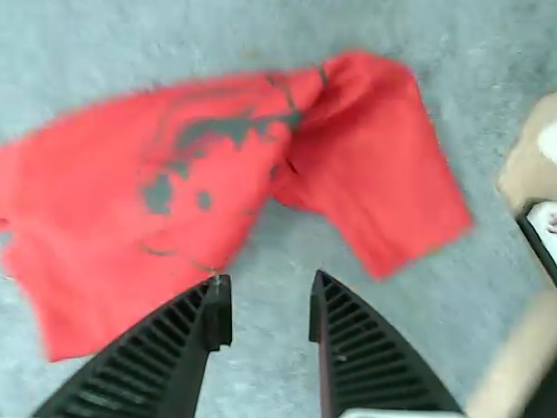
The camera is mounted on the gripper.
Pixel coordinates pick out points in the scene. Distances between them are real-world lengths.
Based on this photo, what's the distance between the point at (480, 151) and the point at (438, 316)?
4 in.
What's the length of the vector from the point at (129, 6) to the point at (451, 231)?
10 in.
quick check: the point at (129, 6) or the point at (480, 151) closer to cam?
The point at (480, 151).
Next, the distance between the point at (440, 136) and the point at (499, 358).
5 in.
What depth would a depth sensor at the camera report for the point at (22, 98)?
13 in.
